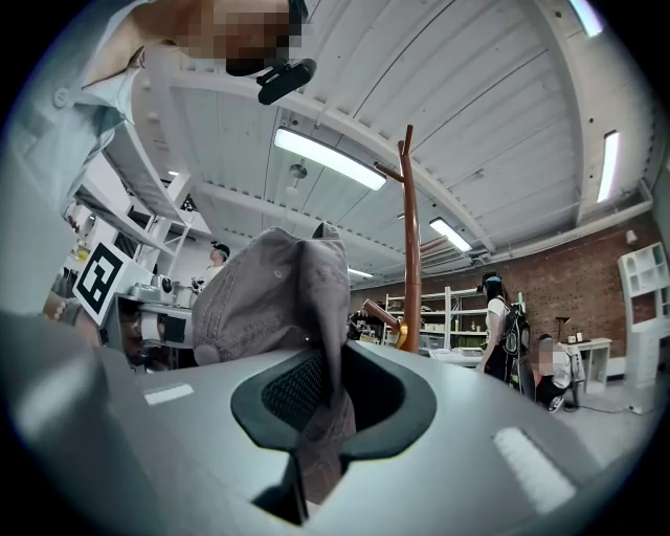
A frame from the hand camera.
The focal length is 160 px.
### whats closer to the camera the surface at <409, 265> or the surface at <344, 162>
The surface at <409, 265>.

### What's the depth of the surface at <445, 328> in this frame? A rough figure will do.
2.9 m.

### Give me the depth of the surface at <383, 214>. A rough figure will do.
2.6 m.

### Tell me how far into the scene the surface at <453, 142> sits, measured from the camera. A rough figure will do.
1.2 m.

